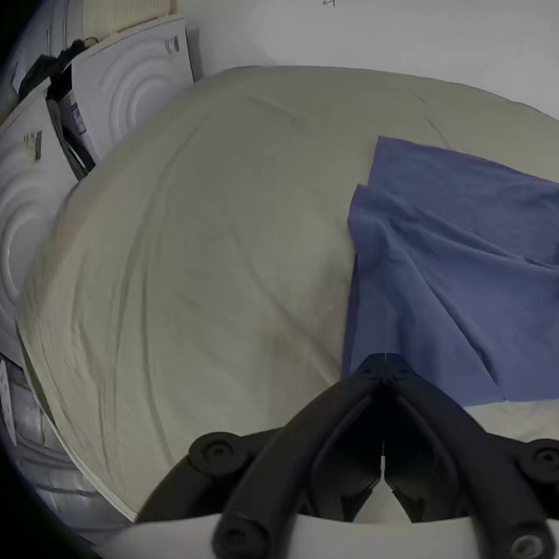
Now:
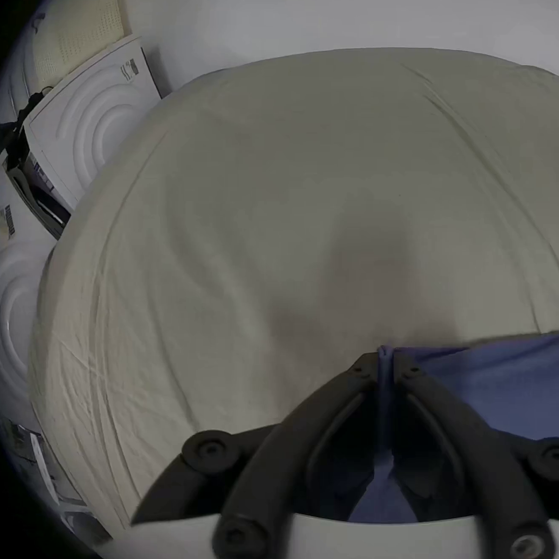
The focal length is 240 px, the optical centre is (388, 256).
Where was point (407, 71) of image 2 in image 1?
[416, 96]
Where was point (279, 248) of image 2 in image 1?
[331, 184]
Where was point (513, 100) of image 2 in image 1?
[494, 127]
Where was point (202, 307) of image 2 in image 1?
[270, 210]
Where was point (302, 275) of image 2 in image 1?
[347, 198]
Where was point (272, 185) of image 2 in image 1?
[323, 153]
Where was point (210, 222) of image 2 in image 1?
[276, 166]
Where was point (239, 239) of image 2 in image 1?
[301, 177]
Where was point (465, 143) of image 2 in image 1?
[451, 149]
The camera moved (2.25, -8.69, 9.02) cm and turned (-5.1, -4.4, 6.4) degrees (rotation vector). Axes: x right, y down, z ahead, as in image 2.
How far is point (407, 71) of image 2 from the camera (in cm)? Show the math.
In image 1: (416, 96)
Lens distortion: too large to triangulate
Depth ≈ 35.9 cm
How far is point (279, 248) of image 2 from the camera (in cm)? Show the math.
In image 1: (331, 184)
Lens distortion: too large to triangulate
Depth ≈ 15.3 cm
